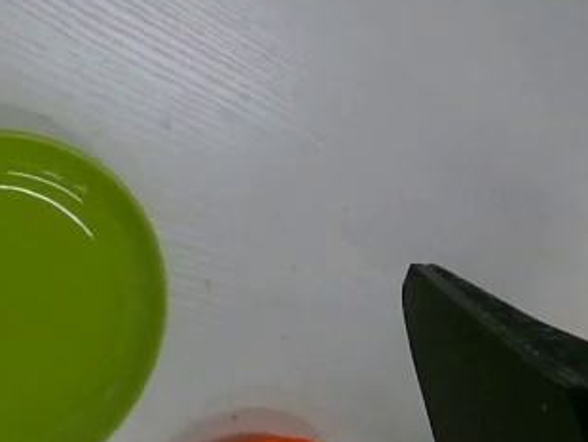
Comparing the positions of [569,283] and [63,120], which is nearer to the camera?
[63,120]

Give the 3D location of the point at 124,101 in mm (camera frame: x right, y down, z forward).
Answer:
(-74, -52, 318)

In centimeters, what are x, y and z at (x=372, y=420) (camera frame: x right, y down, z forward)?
(4.4, 11.4, 43.6)

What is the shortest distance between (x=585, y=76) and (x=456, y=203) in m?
0.140

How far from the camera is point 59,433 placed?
0.312 meters

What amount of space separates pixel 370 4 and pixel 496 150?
0.430 feet

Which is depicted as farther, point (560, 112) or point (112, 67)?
point (560, 112)

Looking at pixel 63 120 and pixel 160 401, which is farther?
pixel 160 401

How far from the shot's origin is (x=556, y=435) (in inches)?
3.56

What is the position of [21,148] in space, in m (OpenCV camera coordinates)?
(-0.107, -0.028, 0.280)

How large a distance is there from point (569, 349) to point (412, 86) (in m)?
0.331

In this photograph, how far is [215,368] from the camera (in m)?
0.366

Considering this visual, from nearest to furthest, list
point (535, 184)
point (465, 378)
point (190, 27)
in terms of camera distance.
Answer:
point (465, 378)
point (190, 27)
point (535, 184)

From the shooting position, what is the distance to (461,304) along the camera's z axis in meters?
0.123

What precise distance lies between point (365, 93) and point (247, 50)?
7.7 cm

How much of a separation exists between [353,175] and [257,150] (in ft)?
0.208

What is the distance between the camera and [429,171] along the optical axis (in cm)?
43.5

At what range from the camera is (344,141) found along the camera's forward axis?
394mm

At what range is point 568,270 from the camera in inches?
20.72

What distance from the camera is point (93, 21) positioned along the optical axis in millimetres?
304

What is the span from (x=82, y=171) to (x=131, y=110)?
0.131ft

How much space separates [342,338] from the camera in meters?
0.413

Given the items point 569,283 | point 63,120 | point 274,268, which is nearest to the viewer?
point 63,120
